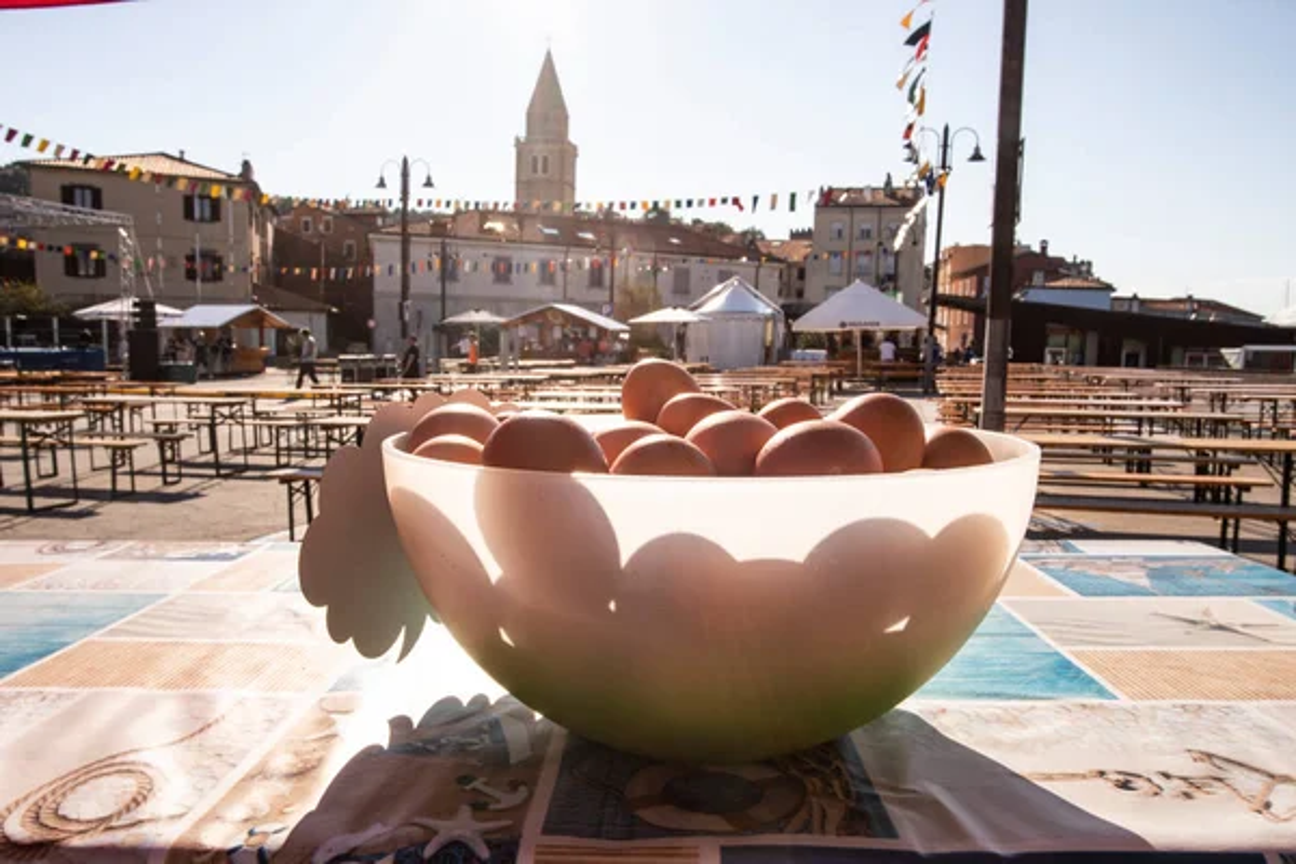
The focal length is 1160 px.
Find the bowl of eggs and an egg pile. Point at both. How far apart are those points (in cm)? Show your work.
Bowl of eggs: pixel (707, 556), depth ~ 44.1 cm
Egg pile: pixel (696, 435), depth ~ 56.2 cm
Gap across the image ~ 4.6 cm
Depth gap = 56.2 - 44.1 = 12.1 cm
Straight-line distance = sqrt(gap across the image**2 + depth gap**2) = sqrt(4.6**2 + 12.1**2) = 12.9 cm
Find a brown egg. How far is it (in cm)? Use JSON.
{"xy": [817, 452], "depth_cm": 50.1}
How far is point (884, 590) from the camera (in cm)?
45.8
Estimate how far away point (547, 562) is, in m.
0.456
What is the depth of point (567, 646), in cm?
46.7
